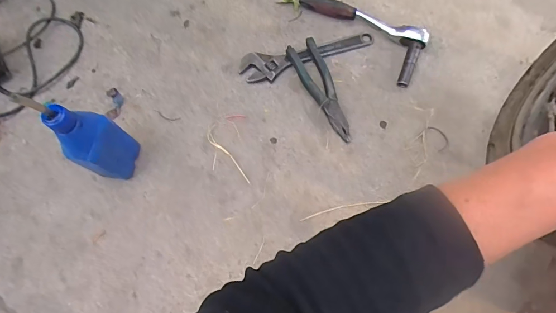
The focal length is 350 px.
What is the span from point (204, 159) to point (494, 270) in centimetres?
48.7

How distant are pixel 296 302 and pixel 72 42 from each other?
2.056 ft

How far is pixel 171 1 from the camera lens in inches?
25.76

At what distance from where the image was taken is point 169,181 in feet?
1.859

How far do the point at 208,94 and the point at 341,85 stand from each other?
23.2 centimetres

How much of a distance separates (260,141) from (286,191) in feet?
0.307

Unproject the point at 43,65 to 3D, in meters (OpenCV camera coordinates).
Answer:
(-0.407, -0.158, 0.605)

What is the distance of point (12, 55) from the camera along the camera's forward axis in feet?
2.039

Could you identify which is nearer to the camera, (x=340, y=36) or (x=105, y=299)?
(x=105, y=299)

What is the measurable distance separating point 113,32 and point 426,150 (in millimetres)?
590

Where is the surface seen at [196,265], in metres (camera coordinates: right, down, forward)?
(-0.122, 0.164, 0.524)

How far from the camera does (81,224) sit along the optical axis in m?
0.545

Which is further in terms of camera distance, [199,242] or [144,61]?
[144,61]

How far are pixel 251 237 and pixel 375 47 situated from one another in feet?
1.301

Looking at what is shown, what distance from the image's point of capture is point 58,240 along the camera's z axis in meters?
0.534

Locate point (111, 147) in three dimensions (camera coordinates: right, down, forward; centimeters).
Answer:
(-23.8, -1.3, 49.9)

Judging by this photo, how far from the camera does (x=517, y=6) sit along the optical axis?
0.643 meters

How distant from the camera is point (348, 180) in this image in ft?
1.839

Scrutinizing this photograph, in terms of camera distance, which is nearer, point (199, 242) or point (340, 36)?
point (199, 242)

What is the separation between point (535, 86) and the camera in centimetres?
49.0

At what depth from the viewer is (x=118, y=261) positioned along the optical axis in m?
0.532
